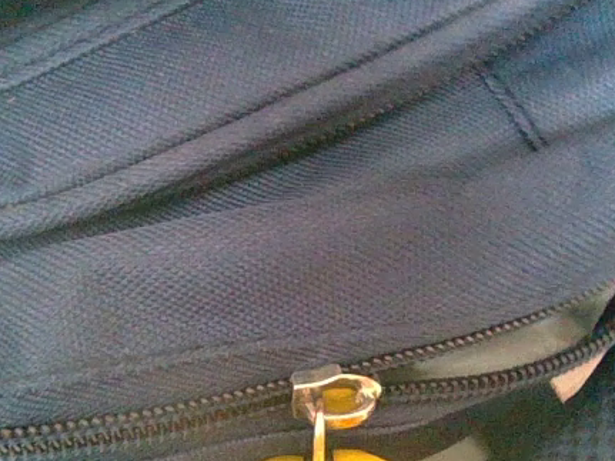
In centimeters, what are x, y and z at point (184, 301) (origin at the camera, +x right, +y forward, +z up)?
(-1.7, 7.8, -1.0)

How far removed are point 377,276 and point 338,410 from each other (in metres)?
0.022

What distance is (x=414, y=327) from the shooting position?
0.081 metres

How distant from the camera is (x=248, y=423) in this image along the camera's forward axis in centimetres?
8.4

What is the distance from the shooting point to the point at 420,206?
0.081 m

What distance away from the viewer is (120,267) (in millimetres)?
77

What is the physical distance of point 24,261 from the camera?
0.077 metres

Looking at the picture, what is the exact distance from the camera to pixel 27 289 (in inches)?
3.01

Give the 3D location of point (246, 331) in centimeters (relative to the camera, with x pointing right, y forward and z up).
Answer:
(-0.9, 7.9, -1.4)

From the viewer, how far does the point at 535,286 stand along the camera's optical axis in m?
0.082

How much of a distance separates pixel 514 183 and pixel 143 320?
5.6cm

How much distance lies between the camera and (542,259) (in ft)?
0.267

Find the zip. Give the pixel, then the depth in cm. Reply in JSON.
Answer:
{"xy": [64, 423], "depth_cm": 7.8}

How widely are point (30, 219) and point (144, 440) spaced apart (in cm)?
3.6
